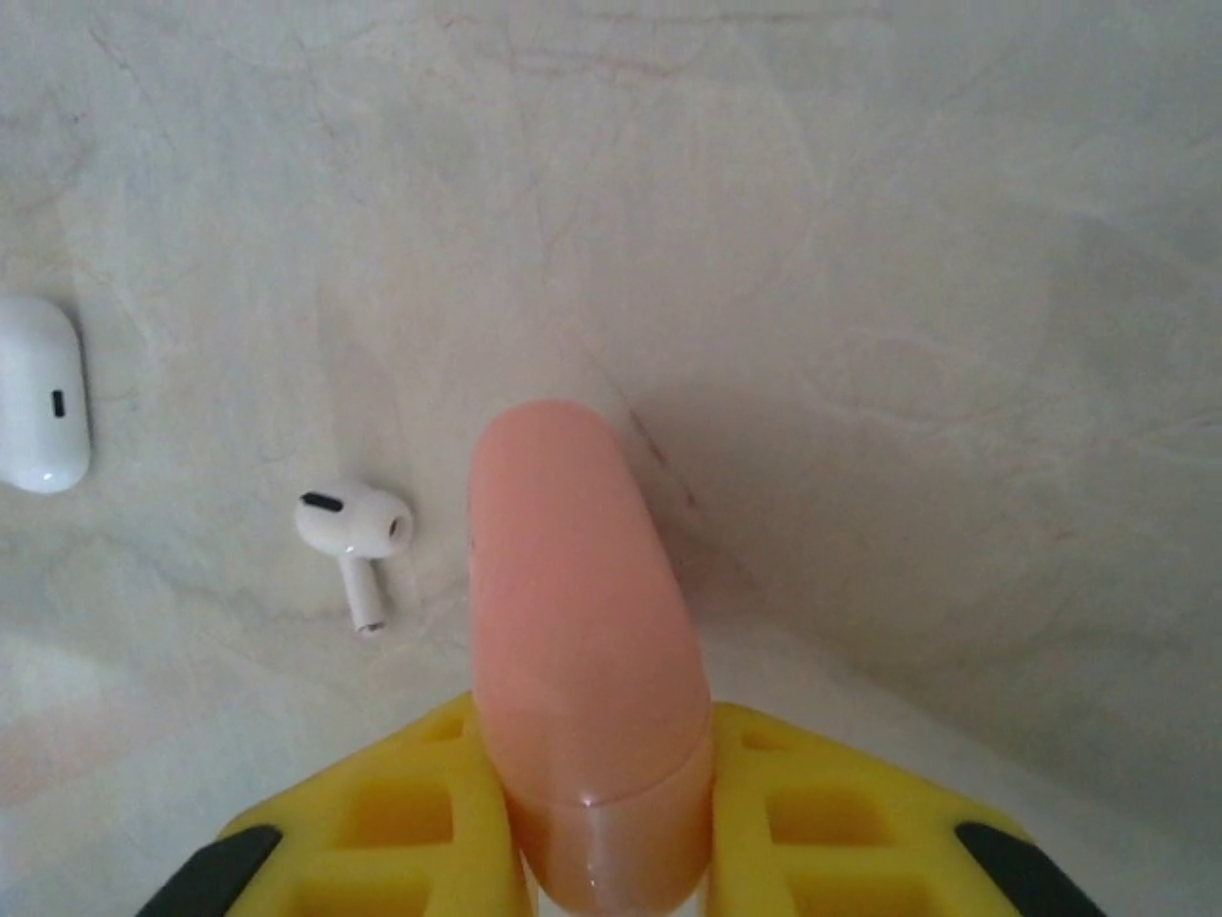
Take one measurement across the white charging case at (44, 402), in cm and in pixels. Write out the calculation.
True span ≈ 5.8 cm
Endpoints: (44, 300), (44, 491)
Span in pixels = 491 - 300 = 191 px
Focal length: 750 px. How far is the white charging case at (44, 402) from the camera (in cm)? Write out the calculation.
Distance from the camera = focal length × true span / span in pixels = 750 × 5.8 / 191 = 22.8 cm
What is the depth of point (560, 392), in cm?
12.4
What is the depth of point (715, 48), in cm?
10.0
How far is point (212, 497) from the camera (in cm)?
19.6
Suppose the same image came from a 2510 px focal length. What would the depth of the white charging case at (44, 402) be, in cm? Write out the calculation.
Distance from the camera = focal length × true span / span in pixels = 2510 × 5.8 / 191 = 76.2 cm
